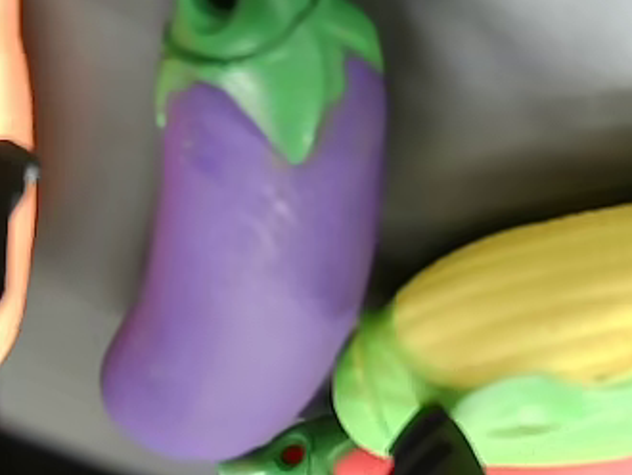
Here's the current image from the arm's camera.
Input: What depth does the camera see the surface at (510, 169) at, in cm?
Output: 16.3
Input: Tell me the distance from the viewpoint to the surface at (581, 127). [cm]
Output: 15.3
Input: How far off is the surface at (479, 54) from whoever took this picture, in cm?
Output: 14.5
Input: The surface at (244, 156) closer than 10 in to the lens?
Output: Yes.
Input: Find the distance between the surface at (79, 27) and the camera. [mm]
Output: 147
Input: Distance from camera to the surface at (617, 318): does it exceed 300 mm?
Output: No.
